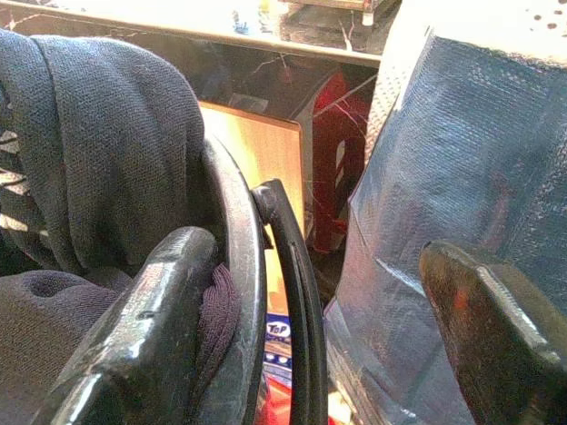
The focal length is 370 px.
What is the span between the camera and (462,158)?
0.26 metres

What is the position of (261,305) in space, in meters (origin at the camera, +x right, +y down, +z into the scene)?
(-0.005, 0.022, 0.089)

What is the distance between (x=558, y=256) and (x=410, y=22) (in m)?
0.19

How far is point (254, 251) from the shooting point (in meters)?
0.10

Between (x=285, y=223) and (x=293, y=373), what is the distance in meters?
0.05

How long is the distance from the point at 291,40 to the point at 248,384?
399mm

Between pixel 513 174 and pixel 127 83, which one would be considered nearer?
pixel 127 83

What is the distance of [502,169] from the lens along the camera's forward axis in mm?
243

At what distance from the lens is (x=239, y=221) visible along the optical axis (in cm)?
11.7

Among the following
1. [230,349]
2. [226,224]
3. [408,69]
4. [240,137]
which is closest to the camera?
[230,349]

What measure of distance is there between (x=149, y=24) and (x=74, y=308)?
0.47 metres

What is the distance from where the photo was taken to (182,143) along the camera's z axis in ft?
0.45

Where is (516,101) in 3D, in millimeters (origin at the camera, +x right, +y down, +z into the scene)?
(139, -66, 216)

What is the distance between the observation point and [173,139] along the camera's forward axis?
0.448 feet

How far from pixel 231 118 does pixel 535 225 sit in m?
0.41

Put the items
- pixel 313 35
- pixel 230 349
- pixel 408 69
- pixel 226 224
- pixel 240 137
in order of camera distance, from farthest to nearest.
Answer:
pixel 240 137 → pixel 313 35 → pixel 408 69 → pixel 226 224 → pixel 230 349

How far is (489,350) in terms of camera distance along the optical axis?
7.0cm

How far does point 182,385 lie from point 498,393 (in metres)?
0.06

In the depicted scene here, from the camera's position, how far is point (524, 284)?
6.8cm

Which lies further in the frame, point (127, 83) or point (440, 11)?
point (440, 11)

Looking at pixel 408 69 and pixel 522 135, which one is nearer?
pixel 522 135

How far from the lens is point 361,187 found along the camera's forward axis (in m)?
0.44

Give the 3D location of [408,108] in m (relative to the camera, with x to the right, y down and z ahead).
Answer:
(0.100, -0.083, 0.293)
